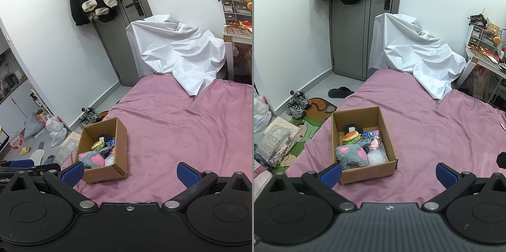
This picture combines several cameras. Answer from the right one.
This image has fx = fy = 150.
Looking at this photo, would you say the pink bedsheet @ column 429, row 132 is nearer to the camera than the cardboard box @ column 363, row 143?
No
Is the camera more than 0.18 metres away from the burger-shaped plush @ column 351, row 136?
Yes
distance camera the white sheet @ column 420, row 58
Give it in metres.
About 0.831 metres
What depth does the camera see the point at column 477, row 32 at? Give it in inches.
About 26.1 inches
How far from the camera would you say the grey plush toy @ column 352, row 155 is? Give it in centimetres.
About 34.7 centimetres
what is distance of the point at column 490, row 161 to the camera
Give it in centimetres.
About 41.5 centimetres
